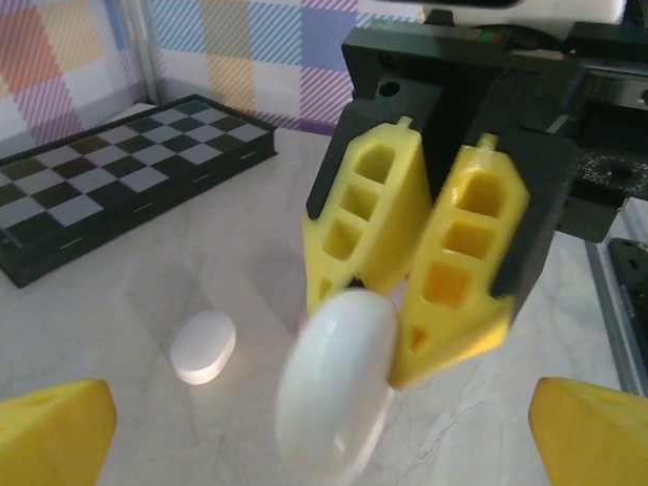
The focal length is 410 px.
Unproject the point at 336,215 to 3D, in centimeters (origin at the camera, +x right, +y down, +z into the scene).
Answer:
(0.4, -0.8, 11.7)

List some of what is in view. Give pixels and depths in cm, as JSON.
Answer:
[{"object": "chessboard", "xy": [115, 172], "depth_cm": 46.9}]

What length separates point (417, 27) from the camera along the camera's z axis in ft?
0.408

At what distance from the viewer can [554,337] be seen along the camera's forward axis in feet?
1.199

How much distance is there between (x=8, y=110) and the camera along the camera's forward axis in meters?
0.539

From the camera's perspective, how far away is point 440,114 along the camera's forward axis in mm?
118

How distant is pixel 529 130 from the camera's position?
9.8 cm

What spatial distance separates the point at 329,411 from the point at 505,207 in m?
0.061

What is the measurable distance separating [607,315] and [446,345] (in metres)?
0.376

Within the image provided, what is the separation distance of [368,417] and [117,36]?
80.1cm

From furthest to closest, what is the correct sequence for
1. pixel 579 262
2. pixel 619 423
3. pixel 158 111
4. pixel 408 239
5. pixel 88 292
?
pixel 158 111 → pixel 579 262 → pixel 88 292 → pixel 408 239 → pixel 619 423

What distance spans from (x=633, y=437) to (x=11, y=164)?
59.5 cm

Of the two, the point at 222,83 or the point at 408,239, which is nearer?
the point at 408,239

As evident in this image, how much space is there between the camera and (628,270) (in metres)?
0.419

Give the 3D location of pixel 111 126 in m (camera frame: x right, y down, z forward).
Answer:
(-0.291, -0.160, 0.559)

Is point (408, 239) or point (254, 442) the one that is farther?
point (254, 442)

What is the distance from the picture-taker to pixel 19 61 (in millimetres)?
541

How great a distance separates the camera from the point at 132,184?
1.486 ft
